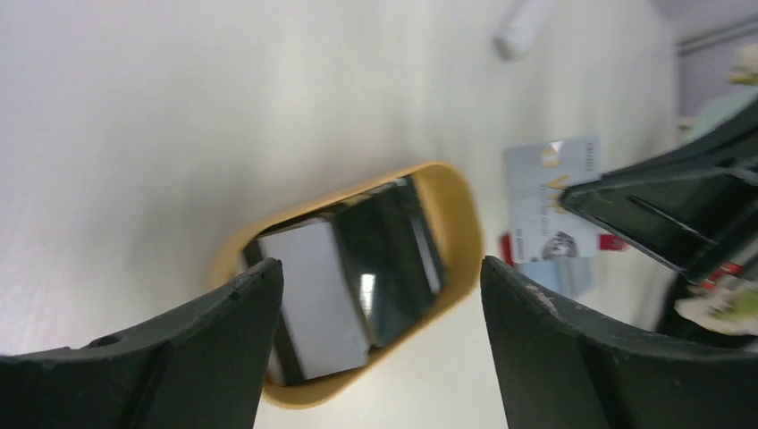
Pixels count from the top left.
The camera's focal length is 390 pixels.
Prompt: With the camera held level facing south, which way from centre lies the pale grey-white VIP card at (548, 165), east or west?
Response: west

Prompt: Drag the pale grey-white VIP card at (548, 165) horizontally toward the nearest side edge of the frame. Which of its sides is at the back, left or right?
Response: left

